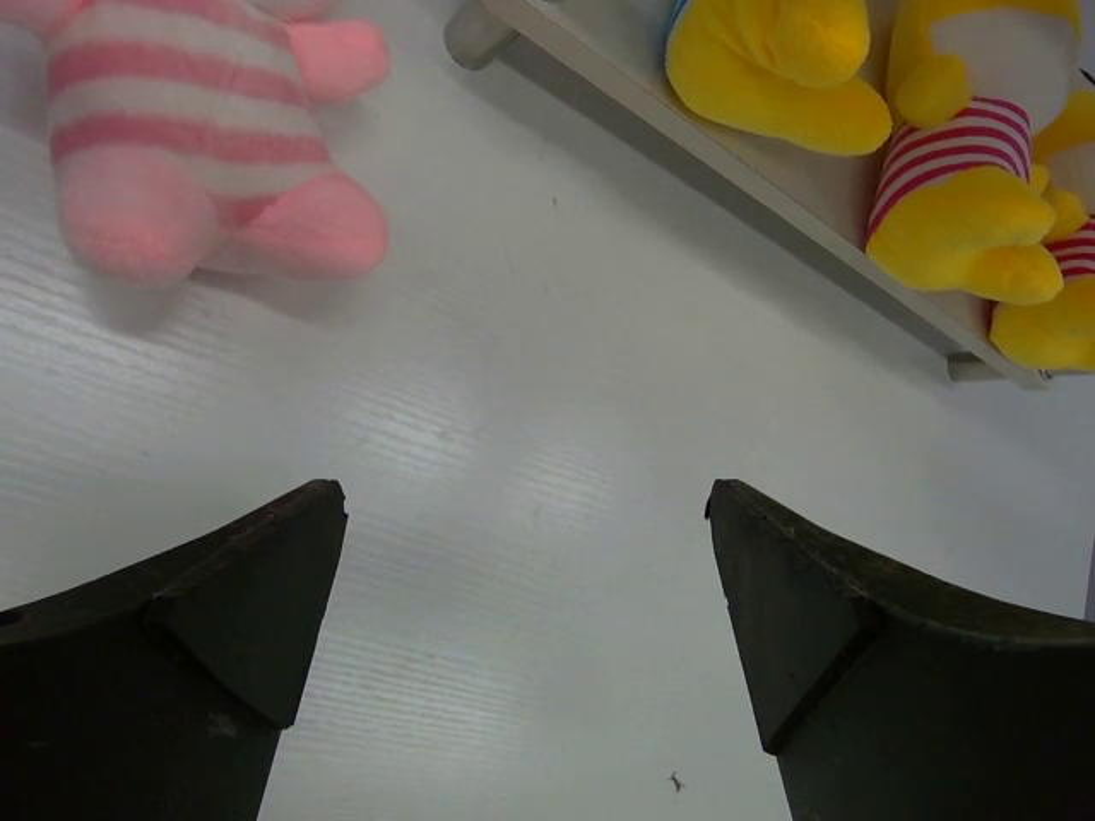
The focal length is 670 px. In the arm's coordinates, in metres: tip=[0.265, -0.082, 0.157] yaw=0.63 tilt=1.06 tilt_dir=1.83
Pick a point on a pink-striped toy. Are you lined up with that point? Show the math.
Pink-striped toy: at (187, 122)
Spot straight below the gripper: (341, 480)
Error right in the image ≈ -0.064 m
Error up in the image ≈ 0.104 m
Image right, in the arm's axes = (cos(yaw), sin(yaw)) = (cos(0.63), sin(0.63)) = (0.808, 0.589)
Image up, in the arm's axes = (-sin(yaw), cos(yaw)) = (-0.589, 0.808)
Move = error right × image right + error up × image up = -0.064 × (0.808, 0.589) + 0.104 × (-0.589, 0.808) = (-0.113, 0.046) m
New position = tip + move = (0.265, -0.082) + (-0.113, 0.046) = (0.152, -0.036) m
Length of the move = √((-0.113)² + 0.046²) = 0.122 m
Lined up (within 0.02 m)? 0.122 ≥ 0.02, so no
